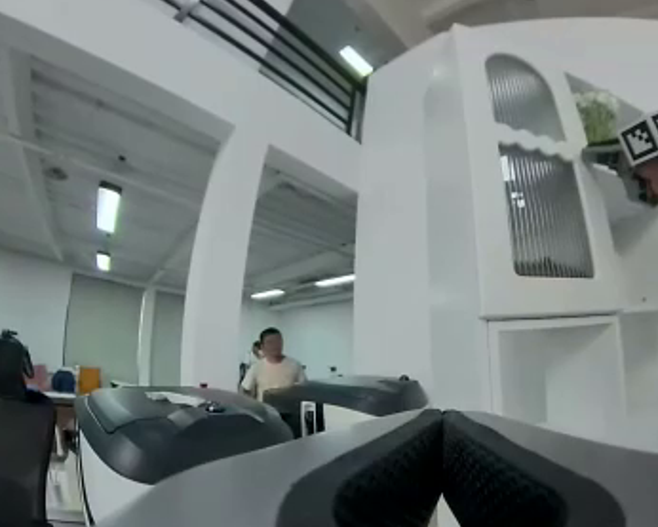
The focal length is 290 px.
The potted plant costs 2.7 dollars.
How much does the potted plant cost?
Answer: 2.7 dollars
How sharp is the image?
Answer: It is somewhat soft and low in resolution.
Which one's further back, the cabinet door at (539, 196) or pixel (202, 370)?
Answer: pixel (202, 370)
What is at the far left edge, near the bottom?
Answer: a black office chair
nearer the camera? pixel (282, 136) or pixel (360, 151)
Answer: pixel (282, 136)
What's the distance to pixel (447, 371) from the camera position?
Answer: 18.0 in
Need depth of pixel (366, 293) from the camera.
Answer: 73.3 in
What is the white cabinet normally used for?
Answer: It is used for storing or displaying items.
